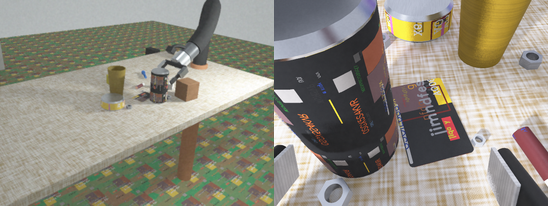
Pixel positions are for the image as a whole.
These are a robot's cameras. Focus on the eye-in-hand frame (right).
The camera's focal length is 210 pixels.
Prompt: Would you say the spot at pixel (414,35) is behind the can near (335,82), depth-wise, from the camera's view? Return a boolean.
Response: True

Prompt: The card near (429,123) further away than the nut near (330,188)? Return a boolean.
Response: True

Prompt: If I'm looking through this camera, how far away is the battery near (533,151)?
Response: About 15.6 cm

